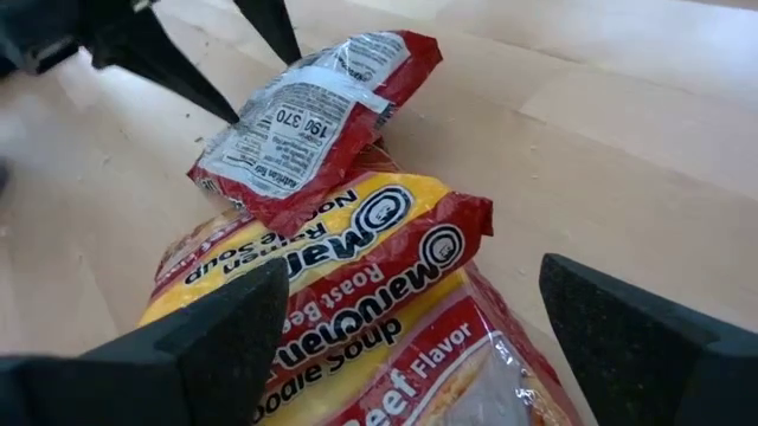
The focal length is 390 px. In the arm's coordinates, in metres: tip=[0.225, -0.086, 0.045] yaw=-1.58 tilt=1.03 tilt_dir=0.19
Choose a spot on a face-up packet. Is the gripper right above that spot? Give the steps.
Face-up packet: pixel (344, 266)
Where the gripper would land: (416, 281)
Offset right in the picture ~ -0.020 m
Offset up in the picture ~ 0.006 m
Picture right, in the arm's axes = (cos(yaw), sin(yaw)) = (cos(-1.58), sin(-1.58)) = (-0.009, -1.000)
Picture up, in the arm's axes = (-sin(yaw), cos(yaw)) = (1.000, -0.009)
Move = offset right * picture right + offset up * picture up = -0.020 * (-0.009, -1.000) + 0.006 * (1.000, -0.009) = (0.006, 0.020) m
Goal = tip + move = (0.225, -0.086) + (0.006, 0.020) = (0.231, -0.066) m
Length of the move = sqrt(0.006**2 + 0.020**2) = 0.021 m
Lined up (within 0.02 m)? 0.021 >= 0.02, so no
